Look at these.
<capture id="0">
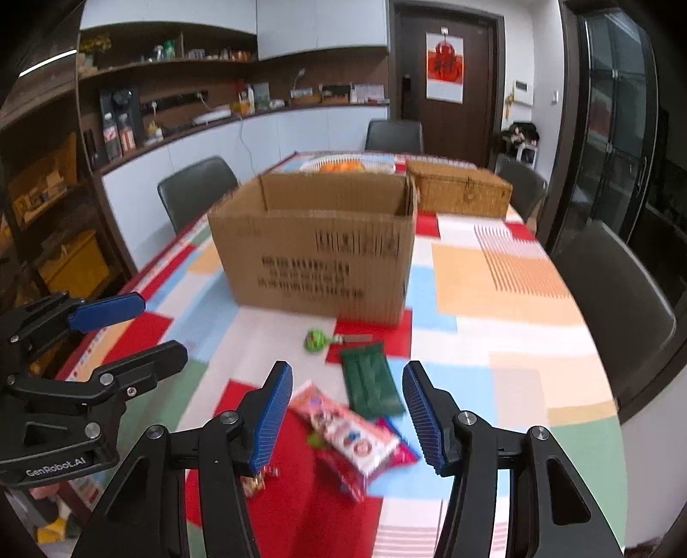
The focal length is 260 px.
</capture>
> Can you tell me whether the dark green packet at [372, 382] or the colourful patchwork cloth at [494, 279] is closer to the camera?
the dark green packet
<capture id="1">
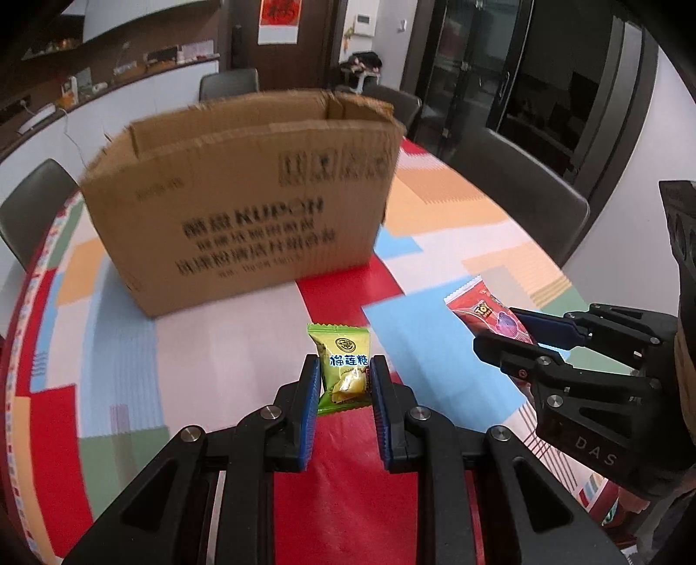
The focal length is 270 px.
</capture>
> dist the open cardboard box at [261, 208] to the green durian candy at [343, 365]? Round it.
about 0.12 m
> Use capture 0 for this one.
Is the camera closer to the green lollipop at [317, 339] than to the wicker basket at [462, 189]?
yes
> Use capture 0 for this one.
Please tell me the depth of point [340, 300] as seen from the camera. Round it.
about 0.31 m
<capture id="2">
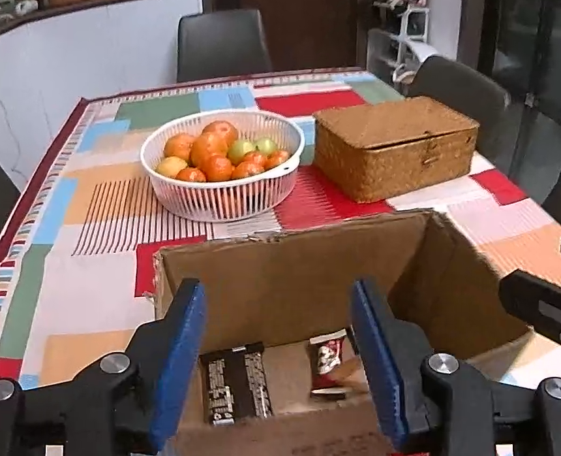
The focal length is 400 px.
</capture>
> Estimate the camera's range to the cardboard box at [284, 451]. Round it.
about 0.22 m
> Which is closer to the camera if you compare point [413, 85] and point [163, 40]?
point [413, 85]
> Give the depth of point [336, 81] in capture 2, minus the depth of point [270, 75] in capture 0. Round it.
-0.61 m
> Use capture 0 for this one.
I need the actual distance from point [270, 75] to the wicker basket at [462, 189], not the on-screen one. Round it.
about 2.29 m
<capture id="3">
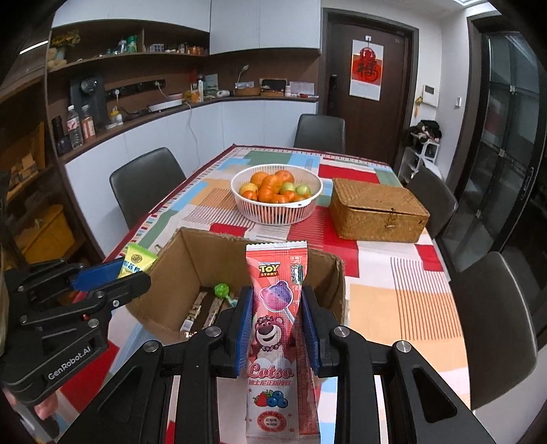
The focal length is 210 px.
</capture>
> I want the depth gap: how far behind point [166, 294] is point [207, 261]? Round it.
about 0.05 m
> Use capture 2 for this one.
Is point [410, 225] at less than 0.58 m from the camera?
yes
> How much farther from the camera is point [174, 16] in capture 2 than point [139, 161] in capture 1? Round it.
1.55 m
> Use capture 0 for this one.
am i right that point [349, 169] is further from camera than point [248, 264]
yes
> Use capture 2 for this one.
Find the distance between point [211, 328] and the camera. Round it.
about 0.35 m
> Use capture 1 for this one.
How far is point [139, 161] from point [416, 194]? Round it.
about 0.39 m
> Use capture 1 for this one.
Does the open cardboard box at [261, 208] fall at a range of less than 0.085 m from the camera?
no
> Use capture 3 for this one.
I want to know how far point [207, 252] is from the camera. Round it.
about 0.30 m
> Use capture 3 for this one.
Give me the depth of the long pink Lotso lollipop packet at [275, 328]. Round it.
about 0.10 m
